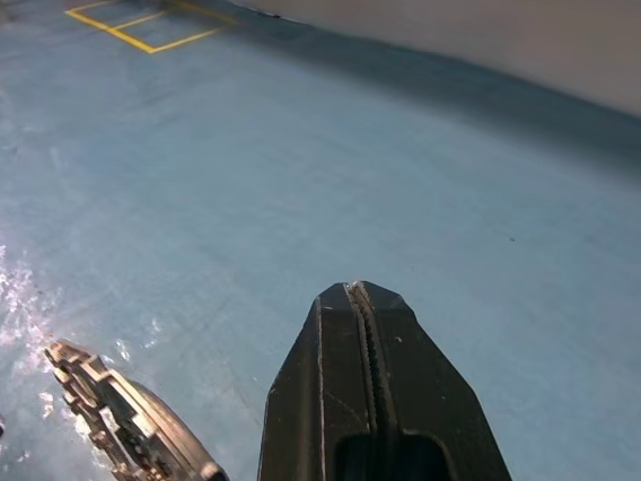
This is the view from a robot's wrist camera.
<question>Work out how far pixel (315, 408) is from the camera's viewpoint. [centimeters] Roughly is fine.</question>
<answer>About 6 cm.</answer>
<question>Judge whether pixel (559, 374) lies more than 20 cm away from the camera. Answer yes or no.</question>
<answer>Yes.</answer>
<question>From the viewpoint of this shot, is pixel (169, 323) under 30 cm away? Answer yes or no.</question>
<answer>No.</answer>
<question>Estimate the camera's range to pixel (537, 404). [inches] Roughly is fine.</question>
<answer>Around 14 in.</answer>
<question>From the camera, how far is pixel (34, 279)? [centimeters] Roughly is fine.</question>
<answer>Its depth is about 46 cm.</answer>
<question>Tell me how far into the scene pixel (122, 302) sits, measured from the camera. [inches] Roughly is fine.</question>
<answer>I'd say 17 in.</answer>
